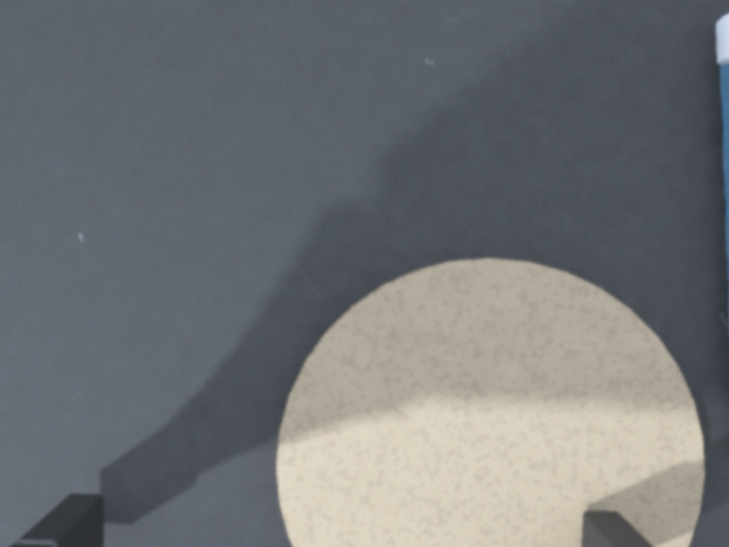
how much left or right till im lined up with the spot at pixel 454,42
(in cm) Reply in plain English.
Should be 2.6 cm right.
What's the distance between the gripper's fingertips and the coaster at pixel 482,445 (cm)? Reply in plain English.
About 3.8 cm.
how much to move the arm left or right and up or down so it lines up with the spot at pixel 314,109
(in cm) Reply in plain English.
Move 0.6 cm left and 9.6 cm up to align with the spot at pixel 314,109.
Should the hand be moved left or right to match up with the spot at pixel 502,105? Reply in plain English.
It's right for the spot at pixel 502,105.
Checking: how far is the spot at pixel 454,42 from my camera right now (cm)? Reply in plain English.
It's about 12.6 cm away.
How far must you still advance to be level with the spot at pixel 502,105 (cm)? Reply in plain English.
The spot at pixel 502,105 is 0.6 cm ahead.
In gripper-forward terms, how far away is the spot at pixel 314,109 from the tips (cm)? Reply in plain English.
0.6 cm along the approach axis.
